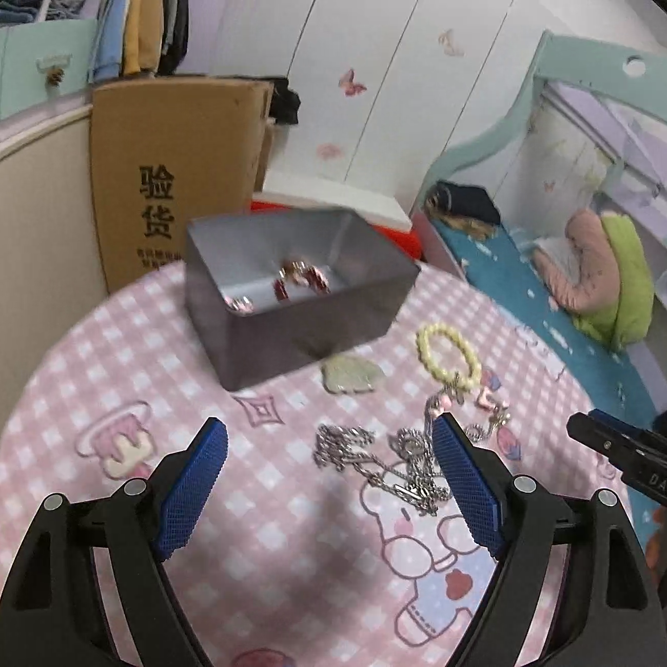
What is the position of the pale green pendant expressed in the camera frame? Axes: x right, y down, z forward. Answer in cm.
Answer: (1.6, 2.3, 21.7)
